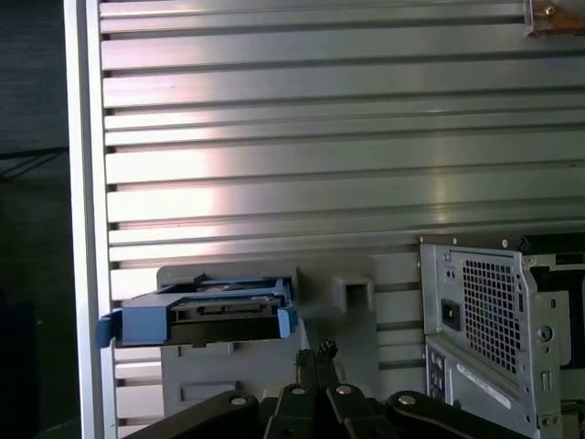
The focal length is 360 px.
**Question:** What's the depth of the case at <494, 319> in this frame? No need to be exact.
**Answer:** 26 centimeters.

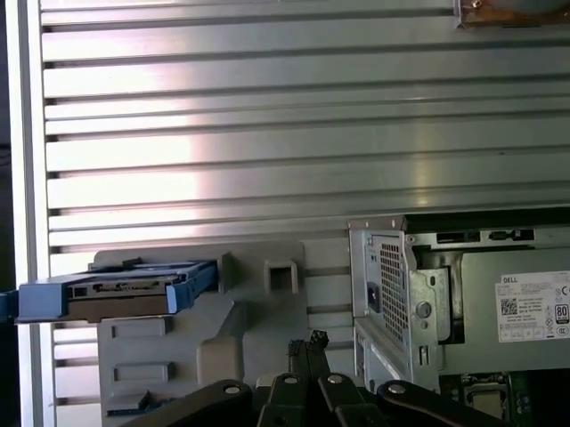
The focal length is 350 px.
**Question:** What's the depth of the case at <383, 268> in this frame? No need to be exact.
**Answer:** 30 centimeters.

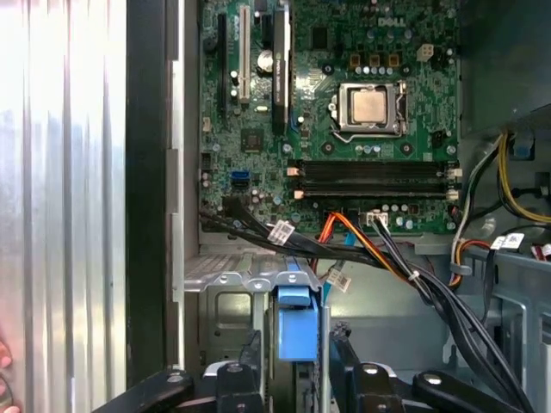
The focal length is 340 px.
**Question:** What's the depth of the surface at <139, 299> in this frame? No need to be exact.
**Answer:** 16 centimeters.

